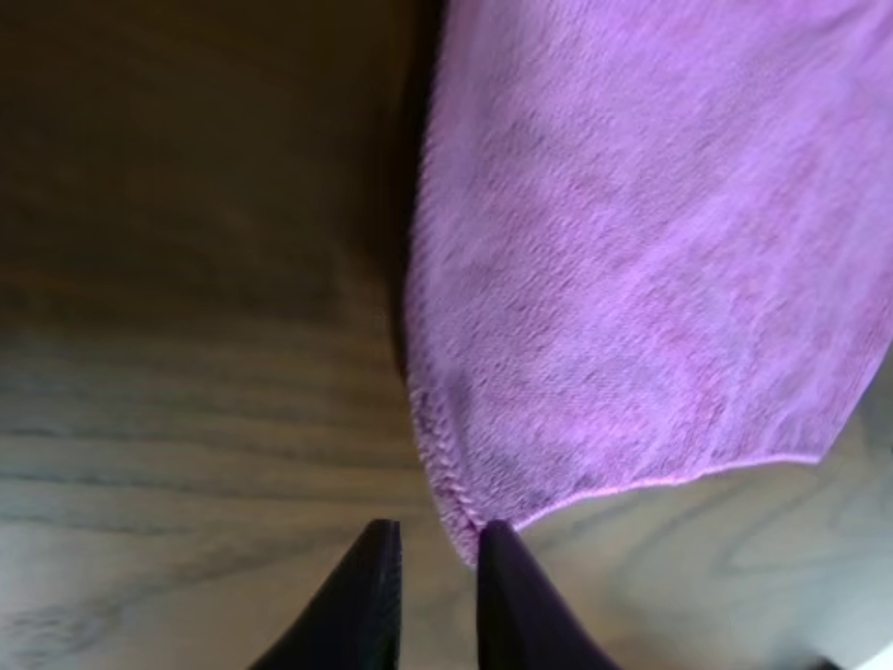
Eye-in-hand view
Q: How far away does the mauve cloth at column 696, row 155 sit from the point where this was shot in cm?
A: 16.6
Q: Side offset from my fingertips to the mauve cloth in cm? Use signs: + is left.
A: -7.3
Q: For the gripper to line up with the mauve cloth, what vertical move in the end effector's frame is needed in cm? Count up as positive.
A: 4.4
